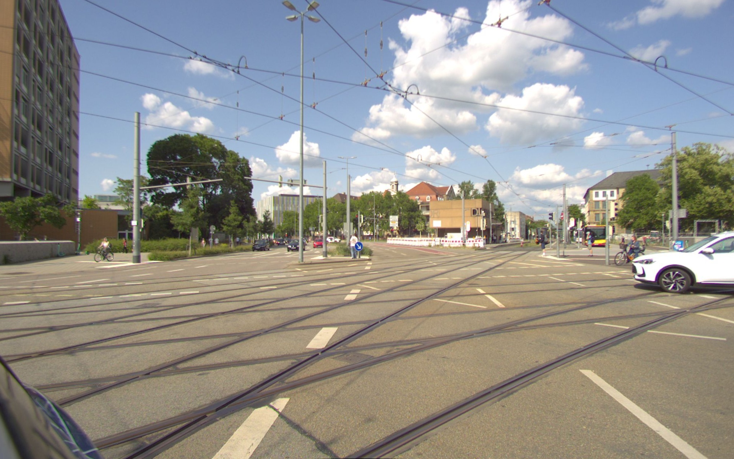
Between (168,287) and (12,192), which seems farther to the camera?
(12,192)

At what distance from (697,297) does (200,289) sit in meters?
14.0

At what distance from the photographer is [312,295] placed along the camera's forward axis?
10.7 m

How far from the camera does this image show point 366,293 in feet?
36.1

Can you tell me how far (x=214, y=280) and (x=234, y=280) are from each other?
0.85 metres

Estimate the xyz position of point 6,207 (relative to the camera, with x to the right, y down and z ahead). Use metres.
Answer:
(-36.51, -2.10, 39.24)

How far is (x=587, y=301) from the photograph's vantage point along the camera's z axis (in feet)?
29.4

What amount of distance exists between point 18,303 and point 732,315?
15999 mm

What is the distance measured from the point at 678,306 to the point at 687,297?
2.02 metres

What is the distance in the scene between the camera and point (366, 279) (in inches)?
578

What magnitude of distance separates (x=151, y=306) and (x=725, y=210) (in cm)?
10159

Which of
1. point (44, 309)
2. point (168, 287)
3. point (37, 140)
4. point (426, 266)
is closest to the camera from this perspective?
point (44, 309)

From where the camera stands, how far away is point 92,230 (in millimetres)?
47689

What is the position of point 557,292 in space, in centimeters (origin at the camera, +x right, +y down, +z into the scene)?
(565, 179, 1096)

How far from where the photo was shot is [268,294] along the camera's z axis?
1093 centimetres

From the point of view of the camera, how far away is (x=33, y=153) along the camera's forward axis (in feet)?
163

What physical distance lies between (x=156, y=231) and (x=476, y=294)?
225 ft

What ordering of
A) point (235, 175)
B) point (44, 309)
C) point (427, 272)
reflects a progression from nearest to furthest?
point (44, 309), point (427, 272), point (235, 175)

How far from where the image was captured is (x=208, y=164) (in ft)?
215

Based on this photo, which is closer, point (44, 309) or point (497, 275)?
point (44, 309)

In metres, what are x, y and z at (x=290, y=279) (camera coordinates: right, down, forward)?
(-2.81, 1.98, 15.21)

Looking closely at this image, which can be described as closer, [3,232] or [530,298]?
[530,298]

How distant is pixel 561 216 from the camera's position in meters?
28.7
